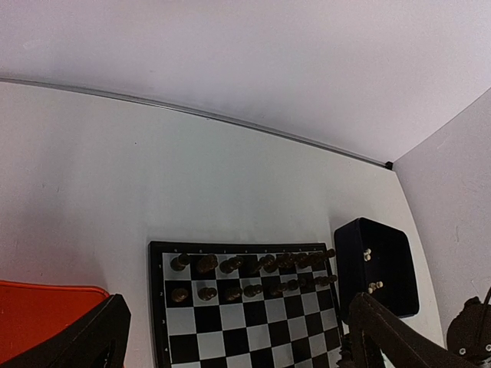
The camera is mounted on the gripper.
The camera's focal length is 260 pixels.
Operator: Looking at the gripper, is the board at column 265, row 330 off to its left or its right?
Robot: right
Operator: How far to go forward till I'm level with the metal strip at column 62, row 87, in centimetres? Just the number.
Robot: 32.4
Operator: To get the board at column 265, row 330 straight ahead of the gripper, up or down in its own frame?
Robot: down
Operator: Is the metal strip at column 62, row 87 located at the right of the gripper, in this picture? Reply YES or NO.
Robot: NO
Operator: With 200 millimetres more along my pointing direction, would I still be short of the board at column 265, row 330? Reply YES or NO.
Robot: NO
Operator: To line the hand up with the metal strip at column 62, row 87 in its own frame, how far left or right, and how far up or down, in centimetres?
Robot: left 29.7, up 7.7
